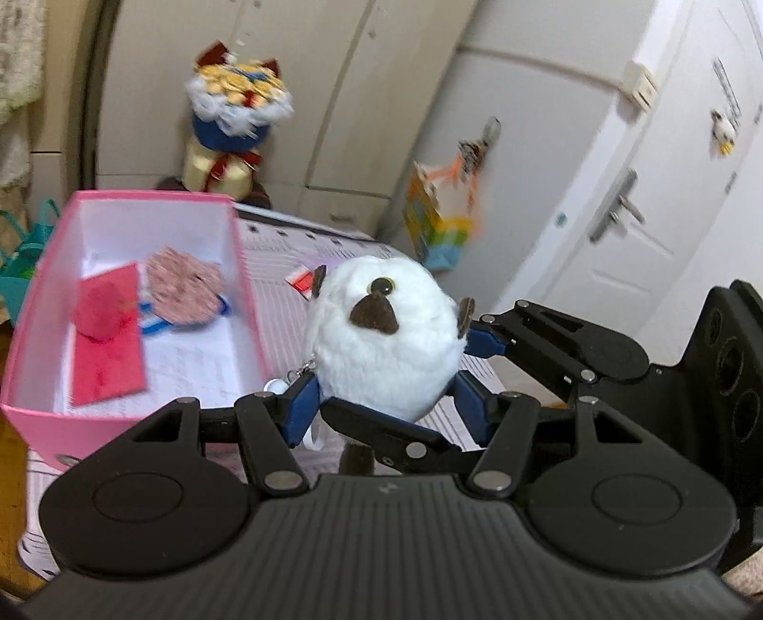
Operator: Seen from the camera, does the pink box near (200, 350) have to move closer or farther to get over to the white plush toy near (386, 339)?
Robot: Closer.
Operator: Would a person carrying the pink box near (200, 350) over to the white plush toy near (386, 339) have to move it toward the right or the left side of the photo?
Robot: Right.
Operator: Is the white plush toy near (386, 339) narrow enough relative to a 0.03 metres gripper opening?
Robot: Nope.
